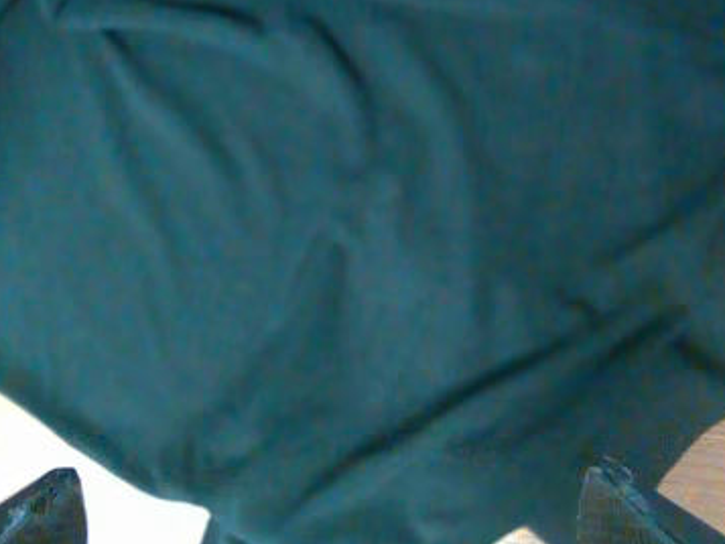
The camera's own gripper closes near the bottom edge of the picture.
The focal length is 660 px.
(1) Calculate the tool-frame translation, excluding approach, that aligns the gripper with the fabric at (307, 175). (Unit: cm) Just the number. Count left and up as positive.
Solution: 1.4, -4.0
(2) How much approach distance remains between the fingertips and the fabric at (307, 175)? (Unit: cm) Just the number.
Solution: 32.3
